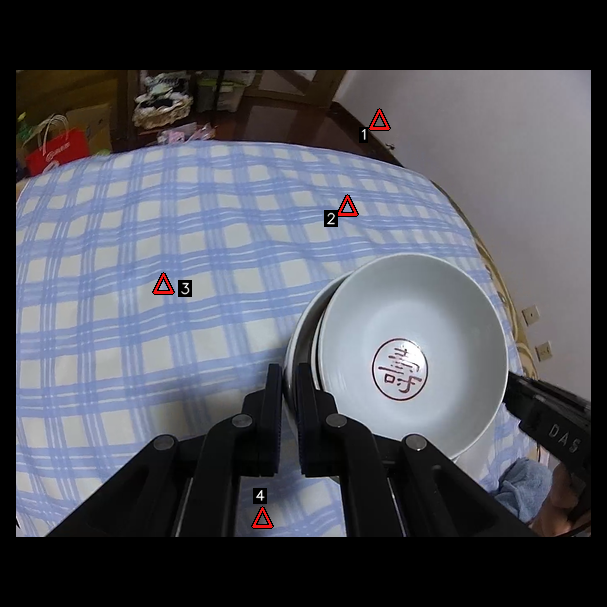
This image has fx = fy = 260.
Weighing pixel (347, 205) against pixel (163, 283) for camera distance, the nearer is pixel (163, 283).
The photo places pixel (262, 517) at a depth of 15.9 centimetres.
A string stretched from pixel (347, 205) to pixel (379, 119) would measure 163.1 centimetres.
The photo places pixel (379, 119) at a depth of 140.3 centimetres.
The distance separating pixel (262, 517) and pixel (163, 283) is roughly 23.5 centimetres.
